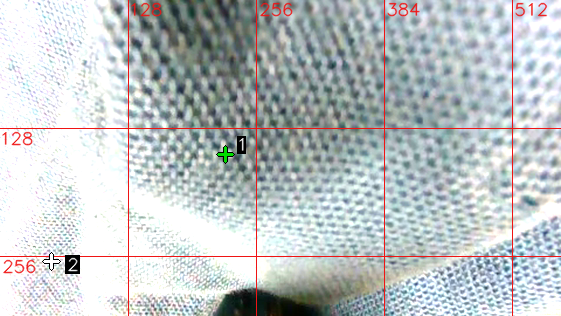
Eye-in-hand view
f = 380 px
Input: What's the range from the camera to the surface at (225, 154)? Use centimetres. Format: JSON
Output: {"estimate_cm": 6.5}
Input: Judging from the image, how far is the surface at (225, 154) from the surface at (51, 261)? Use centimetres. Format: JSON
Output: {"estimate_cm": 7.4}
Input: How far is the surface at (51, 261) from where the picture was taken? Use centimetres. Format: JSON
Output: {"estimate_cm": 10.5}
